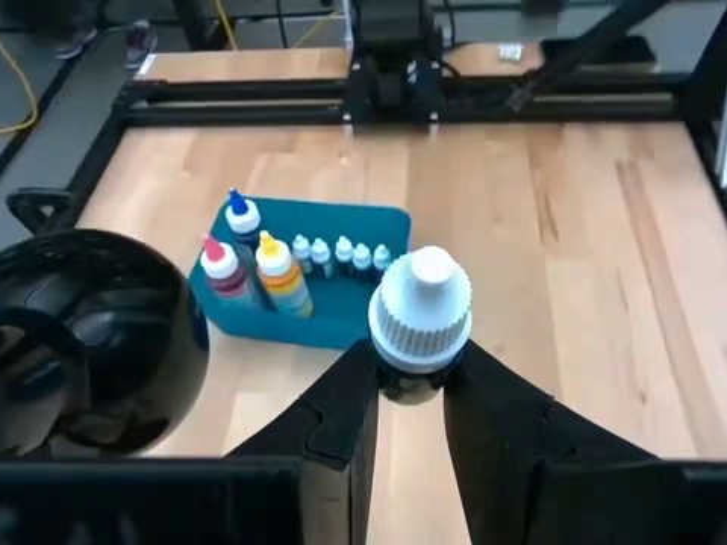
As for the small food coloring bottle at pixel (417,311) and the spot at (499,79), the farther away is the spot at (499,79).
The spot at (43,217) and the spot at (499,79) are 0.575 metres apart.
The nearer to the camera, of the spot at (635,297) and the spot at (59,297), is the spot at (59,297).
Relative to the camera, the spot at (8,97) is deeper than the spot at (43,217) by 1.682 metres.
